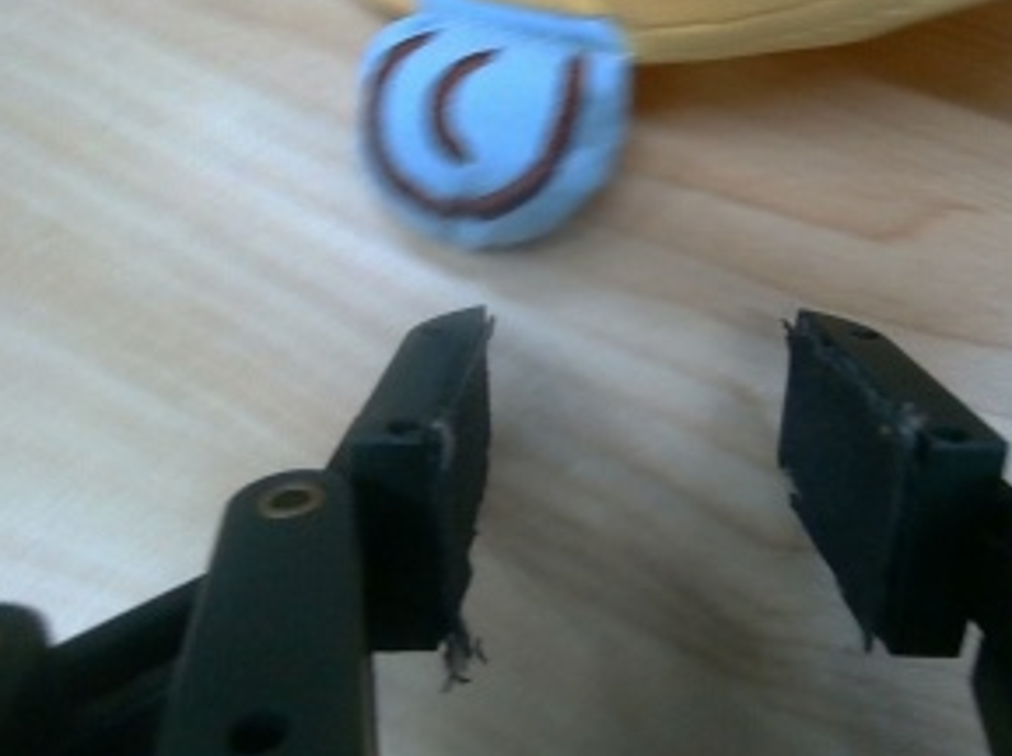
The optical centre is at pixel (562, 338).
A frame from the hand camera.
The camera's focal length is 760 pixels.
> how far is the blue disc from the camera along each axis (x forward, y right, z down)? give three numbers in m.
[0.110, -0.009, -0.032]
